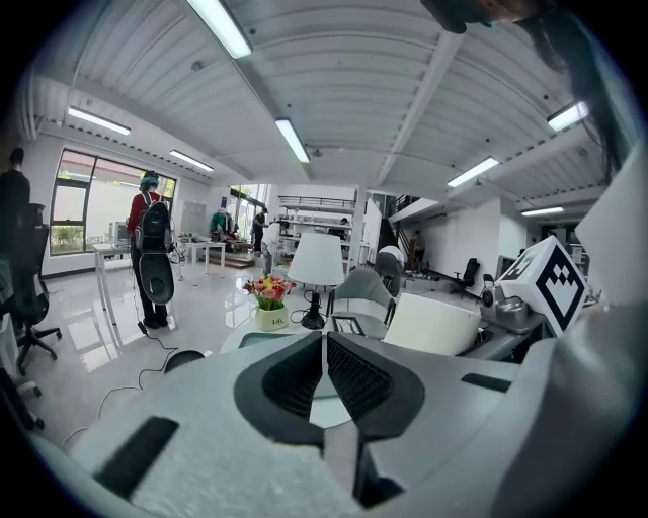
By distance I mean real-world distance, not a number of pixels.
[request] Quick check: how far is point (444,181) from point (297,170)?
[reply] That's roughly 373 centimetres.
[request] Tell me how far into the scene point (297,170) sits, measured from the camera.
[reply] It's roughly 363 centimetres from the lens.
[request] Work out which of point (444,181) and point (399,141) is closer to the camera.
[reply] That's point (399,141).
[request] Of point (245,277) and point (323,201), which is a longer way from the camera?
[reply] I'd go with point (323,201).
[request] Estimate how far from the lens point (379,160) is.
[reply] Roughly 278 centimetres.
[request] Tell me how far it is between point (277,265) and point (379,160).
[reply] Best guess: 330 centimetres.
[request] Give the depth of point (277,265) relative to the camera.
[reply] Roughly 364 centimetres from the viewpoint.
